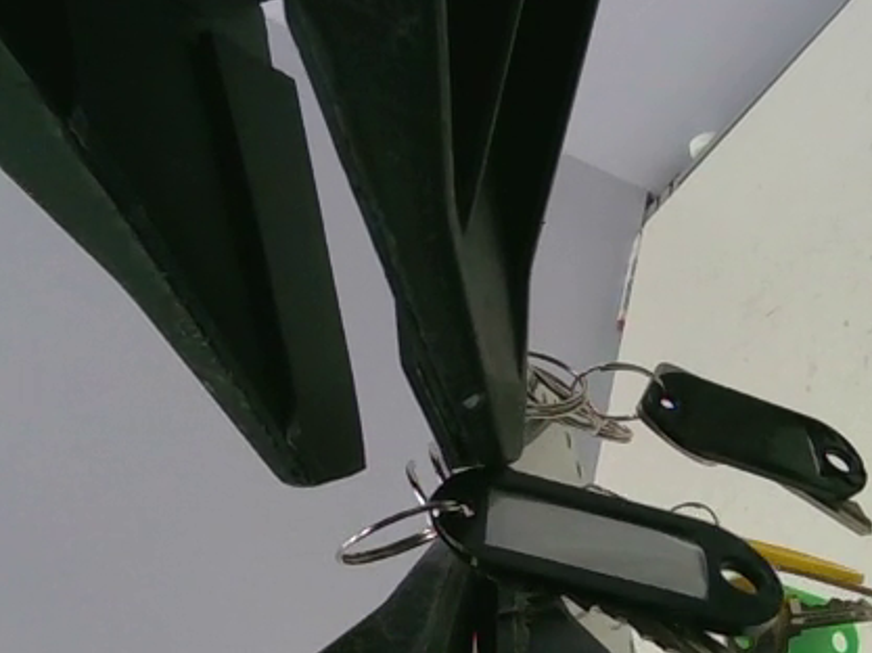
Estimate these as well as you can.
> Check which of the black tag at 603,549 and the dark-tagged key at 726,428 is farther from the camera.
dark-tagged key
